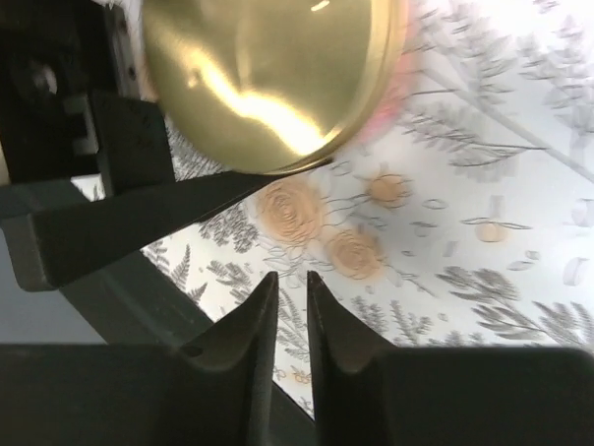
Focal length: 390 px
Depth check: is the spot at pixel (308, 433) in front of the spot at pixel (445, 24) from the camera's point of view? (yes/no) no
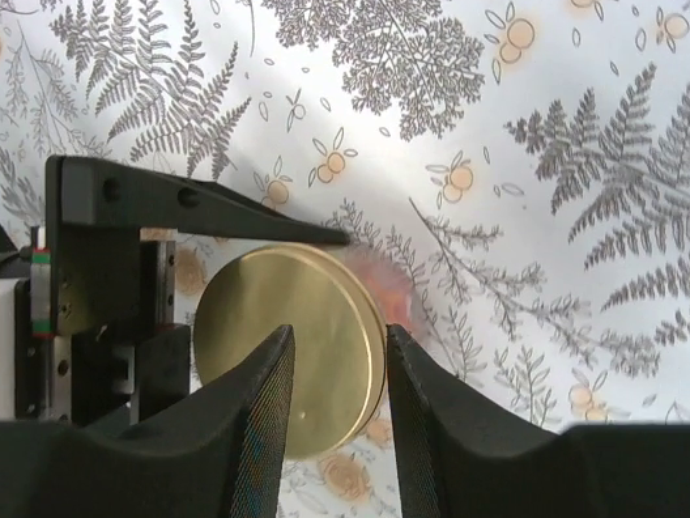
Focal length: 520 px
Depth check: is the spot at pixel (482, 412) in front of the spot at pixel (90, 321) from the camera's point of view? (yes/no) yes
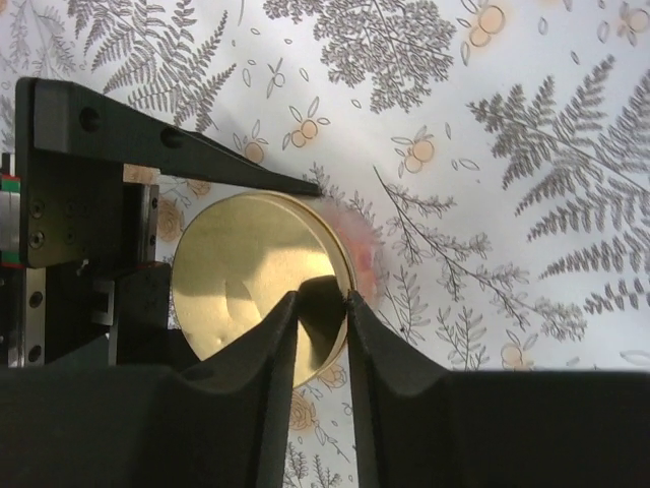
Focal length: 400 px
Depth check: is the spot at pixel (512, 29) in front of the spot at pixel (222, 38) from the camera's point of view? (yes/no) yes
